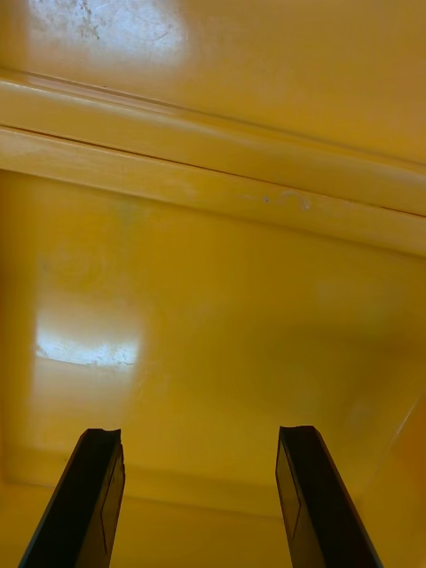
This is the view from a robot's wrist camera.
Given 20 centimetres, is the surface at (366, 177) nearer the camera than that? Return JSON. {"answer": true}
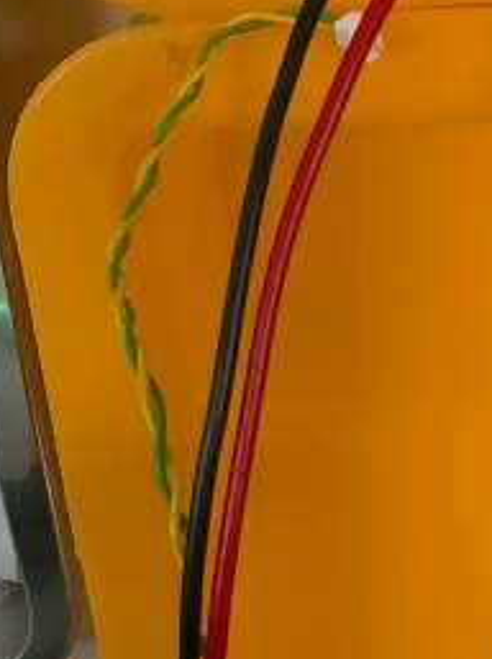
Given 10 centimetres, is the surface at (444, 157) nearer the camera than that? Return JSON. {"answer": false}
